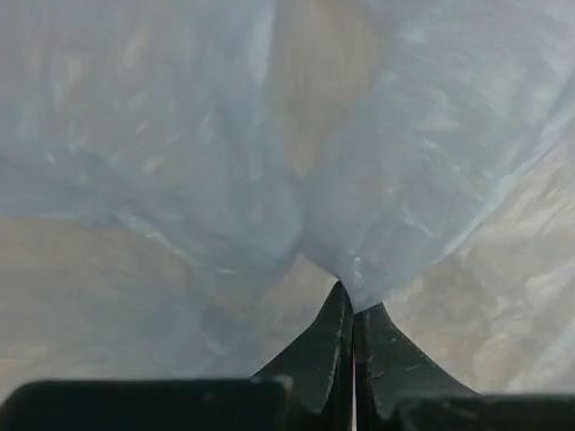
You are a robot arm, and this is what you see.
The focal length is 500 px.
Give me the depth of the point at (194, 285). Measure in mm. It's about 244 millimeters away.
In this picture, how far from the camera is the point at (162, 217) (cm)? Its depth is about 24.5 centimeters.
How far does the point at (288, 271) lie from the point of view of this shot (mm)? Roughly 242 millimeters.
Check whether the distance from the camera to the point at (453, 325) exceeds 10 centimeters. yes
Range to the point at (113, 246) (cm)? Somewhere near 24.7 centimeters.
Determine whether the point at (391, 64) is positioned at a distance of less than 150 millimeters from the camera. no
